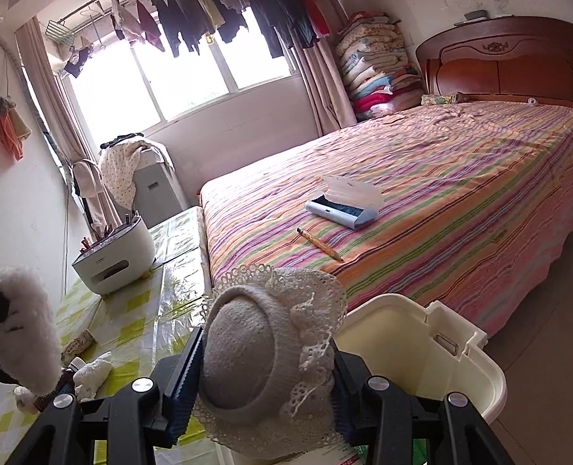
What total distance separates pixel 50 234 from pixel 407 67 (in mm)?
3035

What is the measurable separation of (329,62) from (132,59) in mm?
1984

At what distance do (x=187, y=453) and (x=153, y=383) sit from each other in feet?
0.587

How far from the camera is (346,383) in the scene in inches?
2.98

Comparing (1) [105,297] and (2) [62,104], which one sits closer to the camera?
(1) [105,297]

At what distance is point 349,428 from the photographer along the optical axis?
0.061 meters

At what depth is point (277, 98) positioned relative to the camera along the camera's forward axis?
8.899 feet

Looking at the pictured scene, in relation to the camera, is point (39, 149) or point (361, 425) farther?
point (39, 149)

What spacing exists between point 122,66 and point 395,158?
2813 mm

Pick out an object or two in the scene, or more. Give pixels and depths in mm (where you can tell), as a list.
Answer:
- rectangular open bin (481, 388): 158 mm
- white lace brim (319, 311)

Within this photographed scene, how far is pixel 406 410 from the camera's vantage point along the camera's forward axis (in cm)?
6.0

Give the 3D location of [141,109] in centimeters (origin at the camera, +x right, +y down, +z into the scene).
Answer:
(-139.9, -127.1, 231.5)

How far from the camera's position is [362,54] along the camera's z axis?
6.935 ft

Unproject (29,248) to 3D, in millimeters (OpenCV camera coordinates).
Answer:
(-1116, 31, 833)

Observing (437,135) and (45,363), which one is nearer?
(45,363)

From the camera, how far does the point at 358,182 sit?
0.435 m

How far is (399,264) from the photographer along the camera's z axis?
362mm

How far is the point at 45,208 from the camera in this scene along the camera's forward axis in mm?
1061
